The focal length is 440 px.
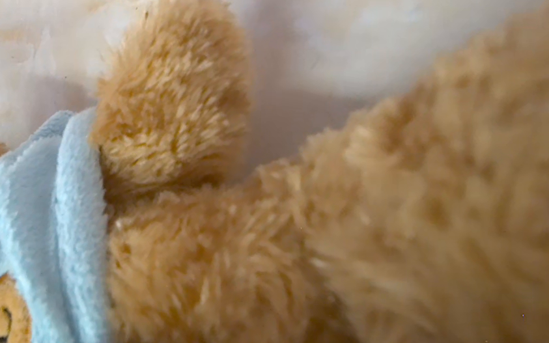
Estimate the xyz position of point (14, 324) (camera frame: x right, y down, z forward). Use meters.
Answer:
(-0.059, 0.034, 0.091)

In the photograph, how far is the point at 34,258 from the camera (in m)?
0.094

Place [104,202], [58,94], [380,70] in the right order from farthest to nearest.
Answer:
[58,94] → [380,70] → [104,202]

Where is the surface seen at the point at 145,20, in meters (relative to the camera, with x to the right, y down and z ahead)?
(-0.035, -0.039, 0.115)

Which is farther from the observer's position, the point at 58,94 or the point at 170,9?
the point at 58,94

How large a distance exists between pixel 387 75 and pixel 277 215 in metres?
0.055

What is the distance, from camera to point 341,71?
0.467 ft

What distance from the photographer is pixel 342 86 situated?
0.466 feet

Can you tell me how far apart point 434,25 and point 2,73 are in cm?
24.8

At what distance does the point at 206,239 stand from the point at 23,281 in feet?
0.142

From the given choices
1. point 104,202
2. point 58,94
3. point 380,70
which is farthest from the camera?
point 58,94

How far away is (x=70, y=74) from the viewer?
0.212 m

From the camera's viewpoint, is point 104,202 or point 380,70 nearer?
point 104,202

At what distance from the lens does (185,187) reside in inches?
4.49

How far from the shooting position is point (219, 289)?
0.311ft

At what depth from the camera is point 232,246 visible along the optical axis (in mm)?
100

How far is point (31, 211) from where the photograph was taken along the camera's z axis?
0.100 m

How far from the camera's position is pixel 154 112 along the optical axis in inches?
4.21

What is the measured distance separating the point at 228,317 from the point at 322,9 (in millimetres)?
95

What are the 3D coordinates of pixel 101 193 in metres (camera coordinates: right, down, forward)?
(-0.043, 0.006, 0.106)

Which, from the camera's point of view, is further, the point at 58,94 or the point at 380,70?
the point at 58,94

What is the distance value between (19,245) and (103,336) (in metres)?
0.030

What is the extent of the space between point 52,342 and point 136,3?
15.1 cm
